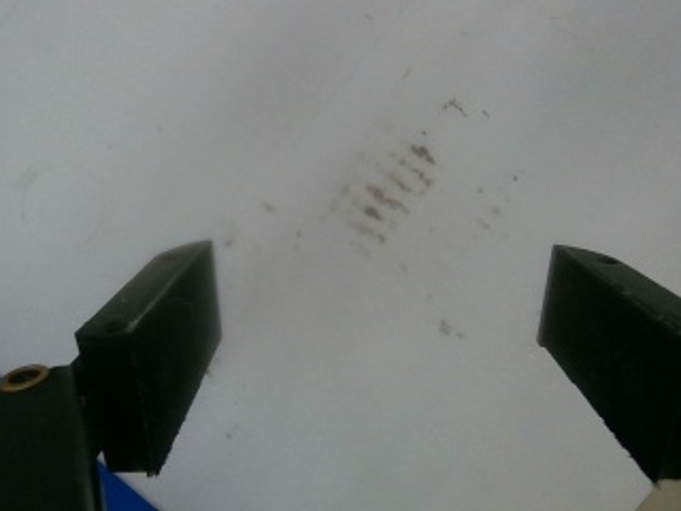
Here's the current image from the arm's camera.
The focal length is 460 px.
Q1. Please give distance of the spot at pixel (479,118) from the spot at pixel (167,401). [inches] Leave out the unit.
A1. 9.6

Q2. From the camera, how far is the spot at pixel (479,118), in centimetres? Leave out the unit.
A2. 27.0

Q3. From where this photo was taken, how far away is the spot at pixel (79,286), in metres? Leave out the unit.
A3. 0.271

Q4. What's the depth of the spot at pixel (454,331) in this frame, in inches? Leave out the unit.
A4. 10.8

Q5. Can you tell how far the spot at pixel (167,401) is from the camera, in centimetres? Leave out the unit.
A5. 7.8

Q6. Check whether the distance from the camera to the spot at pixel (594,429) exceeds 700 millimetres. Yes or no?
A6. no

